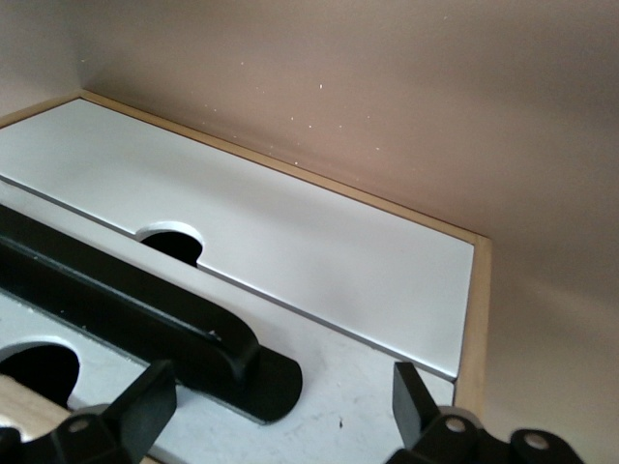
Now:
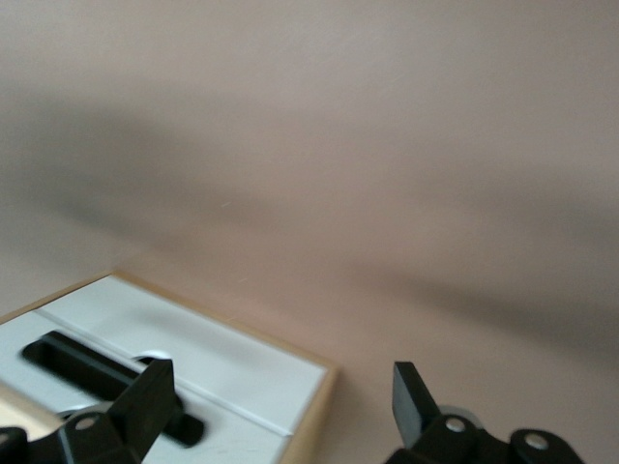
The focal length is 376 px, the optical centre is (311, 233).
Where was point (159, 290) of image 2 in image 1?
[164, 121]
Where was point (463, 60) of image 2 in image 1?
out of view
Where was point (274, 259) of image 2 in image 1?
[386, 31]
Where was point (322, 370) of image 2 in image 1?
[470, 246]
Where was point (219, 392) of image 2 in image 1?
[301, 296]
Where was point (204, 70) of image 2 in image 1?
out of view
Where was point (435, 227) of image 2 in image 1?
out of view
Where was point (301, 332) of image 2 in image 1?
[425, 180]
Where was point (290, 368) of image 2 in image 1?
[415, 244]
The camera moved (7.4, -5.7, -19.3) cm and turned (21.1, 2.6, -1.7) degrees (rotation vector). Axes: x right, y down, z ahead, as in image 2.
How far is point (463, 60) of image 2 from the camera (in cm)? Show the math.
Same point in image 1: out of view, so can't triangulate
Estimated depth ≈ 29.4 cm
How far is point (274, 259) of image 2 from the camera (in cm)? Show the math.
Same point in image 1: (386, 31)
Lens distortion: small
With the camera's turn undone = (386, 31) rotated by (-21.1, -2.6, 1.7) degrees = (364, 188)
Shift in x = 364 - 274 = 90 px
Pixels from centre = 364 - 311 = 53 px
Depth = (focal length × move right - pixels from centre × move ahead) / shift = (376 × 7.4 - 53 × (-19.3)) / 90 = (2782.4 - (-1022.9)) / 90 = 3805.3 / 90 = 42.3 cm
